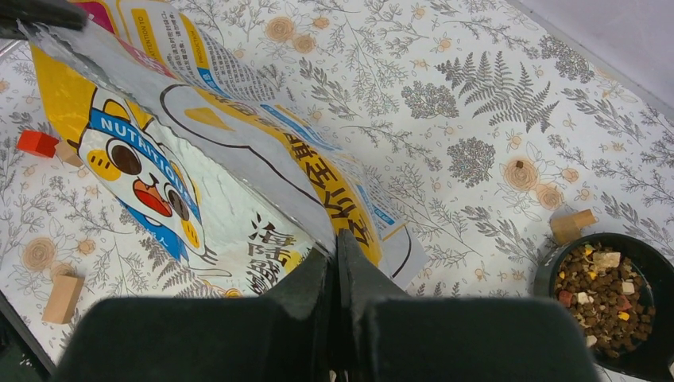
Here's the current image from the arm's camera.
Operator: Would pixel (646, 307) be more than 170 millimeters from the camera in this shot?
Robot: yes
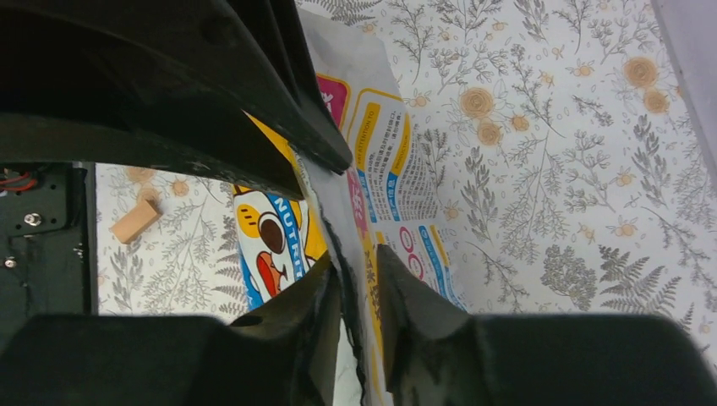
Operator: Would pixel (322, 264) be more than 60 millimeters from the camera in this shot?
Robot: yes
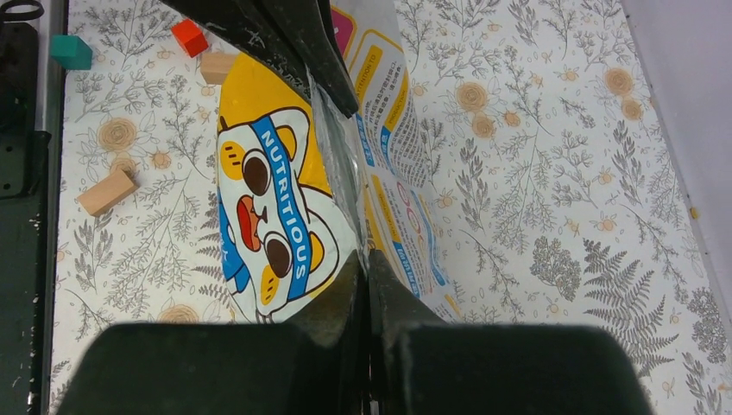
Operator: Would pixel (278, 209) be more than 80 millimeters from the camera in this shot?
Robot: yes
